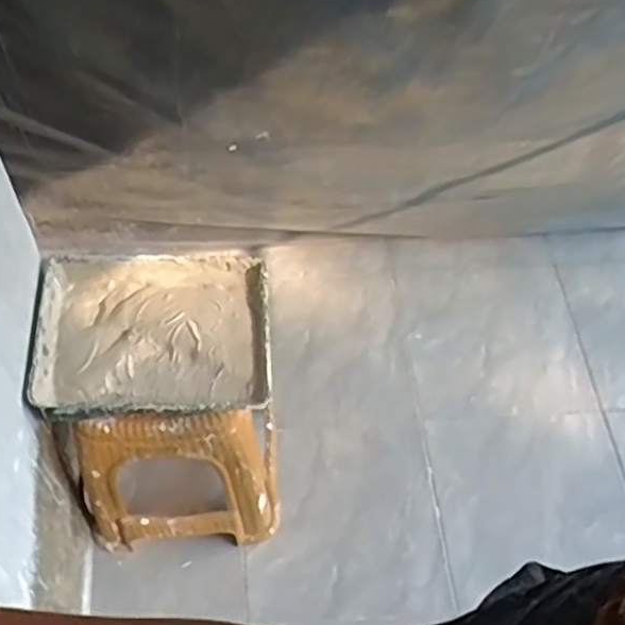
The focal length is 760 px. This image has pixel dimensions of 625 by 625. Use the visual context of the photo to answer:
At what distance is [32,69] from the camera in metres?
1.148

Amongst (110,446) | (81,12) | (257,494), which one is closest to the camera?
(81,12)

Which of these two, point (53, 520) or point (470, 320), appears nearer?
point (53, 520)

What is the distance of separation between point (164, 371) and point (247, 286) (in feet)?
0.654

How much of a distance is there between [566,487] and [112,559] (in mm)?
902

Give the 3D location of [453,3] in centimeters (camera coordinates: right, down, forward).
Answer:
(19.5, -43.0, 110.1)

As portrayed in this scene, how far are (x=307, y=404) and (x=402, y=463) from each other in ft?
0.760

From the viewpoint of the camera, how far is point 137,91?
1.198 meters

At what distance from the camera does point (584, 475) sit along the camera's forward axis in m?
1.562

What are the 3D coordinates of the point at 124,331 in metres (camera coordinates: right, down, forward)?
(-0.299, 0.030, 1.201)

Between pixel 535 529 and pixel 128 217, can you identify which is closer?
pixel 535 529

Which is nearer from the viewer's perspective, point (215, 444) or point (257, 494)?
point (215, 444)

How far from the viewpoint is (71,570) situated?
1300 millimetres

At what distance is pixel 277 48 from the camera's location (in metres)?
1.165

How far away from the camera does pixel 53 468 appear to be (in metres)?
1.221

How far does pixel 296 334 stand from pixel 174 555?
1.980ft

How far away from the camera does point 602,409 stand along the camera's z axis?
1.659 m

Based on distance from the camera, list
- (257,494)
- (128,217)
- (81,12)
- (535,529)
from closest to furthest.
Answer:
1. (81,12)
2. (257,494)
3. (535,529)
4. (128,217)

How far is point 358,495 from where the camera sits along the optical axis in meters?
1.517

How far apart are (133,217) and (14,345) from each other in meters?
0.659

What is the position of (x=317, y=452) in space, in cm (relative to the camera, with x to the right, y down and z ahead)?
(1.0, 29.3, 159.5)

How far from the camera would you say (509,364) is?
170.9 centimetres

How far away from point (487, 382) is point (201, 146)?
794 mm
